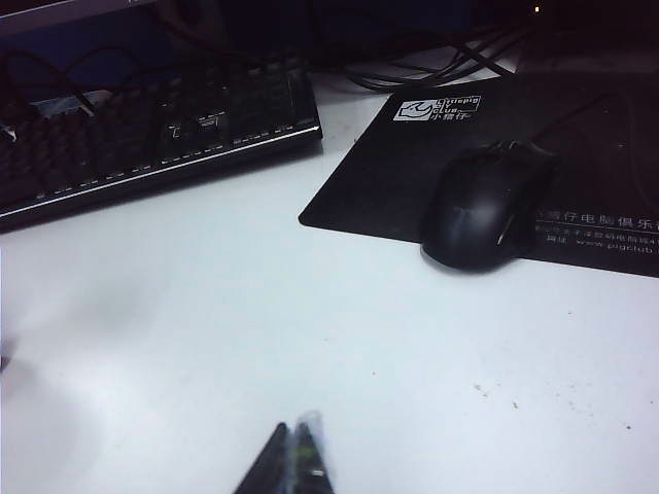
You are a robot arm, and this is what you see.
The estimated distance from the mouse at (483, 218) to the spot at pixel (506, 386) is 92 mm.
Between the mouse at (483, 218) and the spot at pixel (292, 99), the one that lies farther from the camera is the spot at pixel (292, 99).
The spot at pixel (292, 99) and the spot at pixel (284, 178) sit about 72 mm from each other.
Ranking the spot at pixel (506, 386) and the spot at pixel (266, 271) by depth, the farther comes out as the spot at pixel (266, 271).
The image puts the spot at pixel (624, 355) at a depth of 220 mm.
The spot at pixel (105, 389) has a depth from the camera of 266 mm.
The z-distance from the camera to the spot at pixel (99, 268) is 354 mm.
